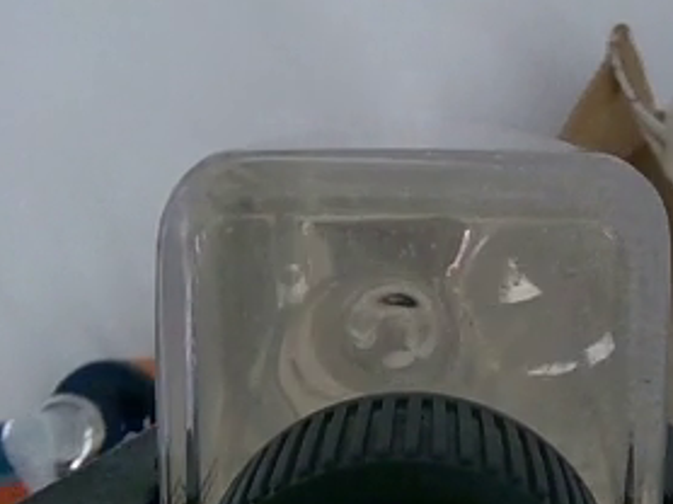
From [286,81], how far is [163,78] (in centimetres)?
7.8

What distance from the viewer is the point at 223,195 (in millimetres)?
109

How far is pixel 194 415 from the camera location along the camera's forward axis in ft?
0.349

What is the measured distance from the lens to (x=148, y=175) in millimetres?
557

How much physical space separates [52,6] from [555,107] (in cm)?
31.7

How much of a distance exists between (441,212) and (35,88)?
0.530 meters

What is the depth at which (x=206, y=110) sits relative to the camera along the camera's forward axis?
0.547 m

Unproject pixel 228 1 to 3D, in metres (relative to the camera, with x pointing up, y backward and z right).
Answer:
(0.144, -0.550, -0.060)

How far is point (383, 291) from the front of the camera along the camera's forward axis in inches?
4.21

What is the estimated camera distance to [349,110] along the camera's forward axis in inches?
20.31

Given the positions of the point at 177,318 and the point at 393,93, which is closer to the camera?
the point at 177,318

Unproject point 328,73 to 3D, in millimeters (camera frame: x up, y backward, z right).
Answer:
(98, -523, -4)

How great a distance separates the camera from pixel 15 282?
582mm

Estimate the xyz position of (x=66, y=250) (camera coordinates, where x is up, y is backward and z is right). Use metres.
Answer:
(0.001, -0.571, -0.155)

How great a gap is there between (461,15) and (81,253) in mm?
257

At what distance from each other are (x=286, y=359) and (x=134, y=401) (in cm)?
29.4

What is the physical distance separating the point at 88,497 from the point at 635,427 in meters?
0.058

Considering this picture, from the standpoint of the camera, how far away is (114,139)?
56.8 cm

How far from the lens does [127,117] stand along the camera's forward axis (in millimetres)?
566
